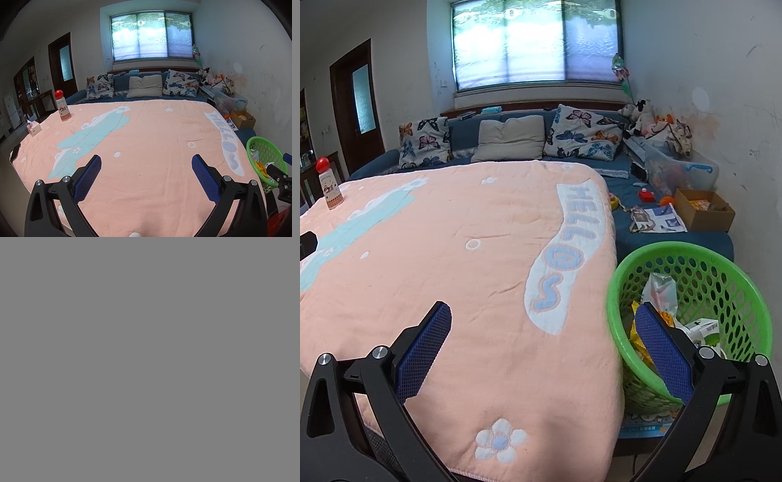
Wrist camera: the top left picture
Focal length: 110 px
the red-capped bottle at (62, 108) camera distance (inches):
20.7
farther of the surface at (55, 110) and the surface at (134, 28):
surface at (55, 110)
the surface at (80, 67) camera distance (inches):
75.3
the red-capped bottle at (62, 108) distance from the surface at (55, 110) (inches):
109.6
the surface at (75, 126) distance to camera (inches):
19.7
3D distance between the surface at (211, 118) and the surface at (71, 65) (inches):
108.7
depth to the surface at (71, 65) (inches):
73.5
